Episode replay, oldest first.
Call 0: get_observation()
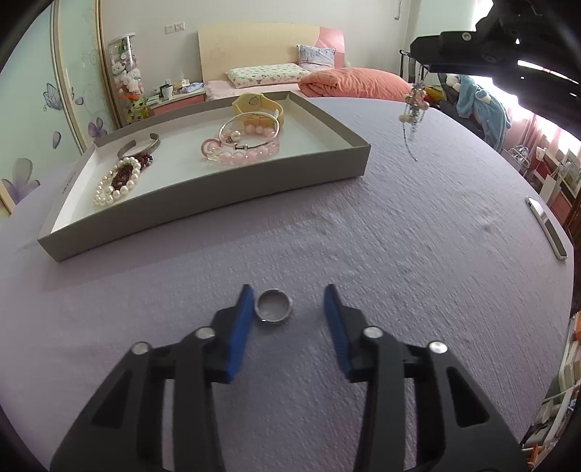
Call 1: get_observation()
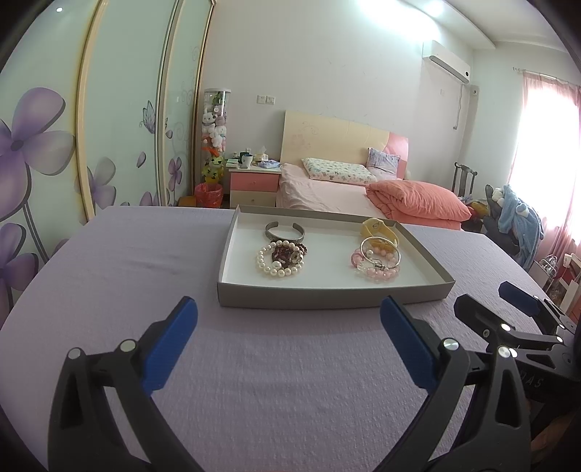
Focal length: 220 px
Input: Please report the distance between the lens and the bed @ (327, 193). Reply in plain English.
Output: Along the camera's viewing axis, the bed @ (327, 193) is 63.7 in out.
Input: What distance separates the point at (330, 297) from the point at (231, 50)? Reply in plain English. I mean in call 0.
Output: A string stretched from the point at (330, 297) to the point at (231, 50) would measure 86.2 in.
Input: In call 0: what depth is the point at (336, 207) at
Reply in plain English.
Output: The camera depth at the point at (336, 207) is 7.0 in.
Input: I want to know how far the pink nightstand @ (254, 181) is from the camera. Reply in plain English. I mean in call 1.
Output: The pink nightstand @ (254, 181) sits 76.0 in from the camera.
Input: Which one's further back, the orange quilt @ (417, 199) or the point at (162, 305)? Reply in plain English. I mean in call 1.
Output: Of the orange quilt @ (417, 199) and the point at (162, 305), the one farther from the camera is the orange quilt @ (417, 199).
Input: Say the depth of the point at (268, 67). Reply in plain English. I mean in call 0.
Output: The point at (268, 67) is at a depth of 60.7 in.
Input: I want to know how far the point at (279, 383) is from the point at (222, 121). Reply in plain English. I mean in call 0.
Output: The real-world distance between the point at (279, 383) and the point at (222, 121) is approximately 12.4 in.
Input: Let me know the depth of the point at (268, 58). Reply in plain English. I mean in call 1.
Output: Seen from the camera, the point at (268, 58) lies at a depth of 65.2 in.
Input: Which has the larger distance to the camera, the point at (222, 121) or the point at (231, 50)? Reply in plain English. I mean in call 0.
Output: Measured from the camera, the farther of the point at (222, 121) and the point at (231, 50) is the point at (231, 50).
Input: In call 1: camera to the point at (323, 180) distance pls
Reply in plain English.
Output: Relative to the camera, the point at (323, 180) sits at a depth of 73.0 in.
